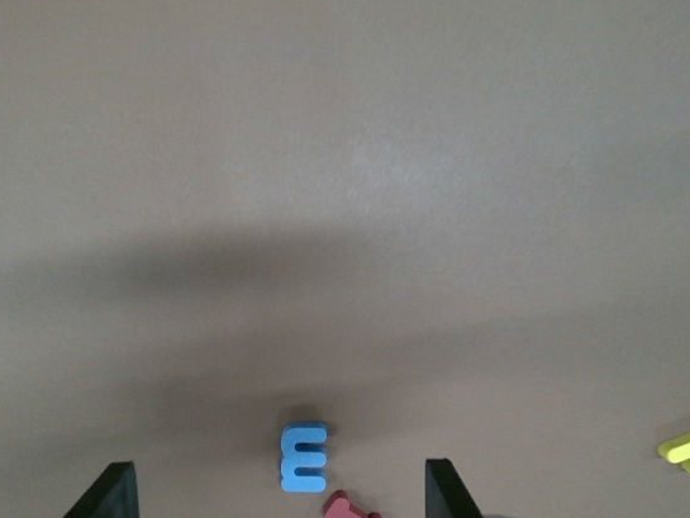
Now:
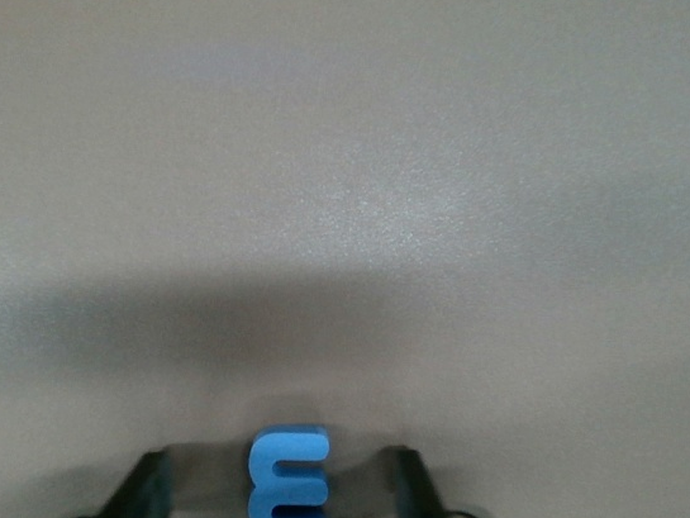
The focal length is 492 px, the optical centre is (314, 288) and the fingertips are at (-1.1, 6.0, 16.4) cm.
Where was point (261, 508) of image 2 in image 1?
[288, 468]
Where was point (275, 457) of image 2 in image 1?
[296, 440]
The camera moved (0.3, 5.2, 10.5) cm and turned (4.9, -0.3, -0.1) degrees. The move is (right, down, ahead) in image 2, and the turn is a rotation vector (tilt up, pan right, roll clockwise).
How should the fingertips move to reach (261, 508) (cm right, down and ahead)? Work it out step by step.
Same point in image 1: (288, 468)
Lens distortion: small
Corrected for the turn = (288, 468) rotated by (-4.9, 0.3, 0.1) degrees = (289, 517)
Shift in x = 289 - 261 = 28 px
Pixels from centre = 289 - 314 = -25 px
Depth = (focal length * move right - pixels from centre * move ahead) / shift = (492 * 0.3 - (-25) * 10.5) / 28 = (147.6 - (-262.5)) / 28 = 410.1 / 28 = 14.6 cm
Right of the camera = (x - centre x) * depth / focal length = (261 - 314) * 14.6 / 492 = -1.6 cm
Down from the camera = (y - centre y) * depth / focal length = (508 - 288) * 14.6 / 492 = 6.5 cm
From the fingertips = (right, down, depth) - fingertips = (-1.6, 6.5, 14.6) - (-1.1, 6.0, 16.4) = (-0.5, 0.5, -1.8) cm
Would the fingertips close on that exact spot? yes
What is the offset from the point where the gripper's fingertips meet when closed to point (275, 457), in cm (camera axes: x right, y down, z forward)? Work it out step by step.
Same point in image 1: (296, 440)
Lens distortion: small, but there's too little parallax to triangulate reliably
Estimated depth ~ 14.4 cm
Right of the camera = (x - centre x) * depth / focal length = (275 - 314) * 14.4 / 492 = -1.1 cm
Down from the camera = (y - centre y) * depth / focal length = (457 - 288) * 14.4 / 492 = 4.9 cm
From the fingertips = (right, down, depth) - fingertips = (-1.1, 4.9, 14.4) - (-1.1, 6.0, 16.4) = (0.0, -1.1, -2.0) cm
Would the fingertips close on that exact spot? maybe
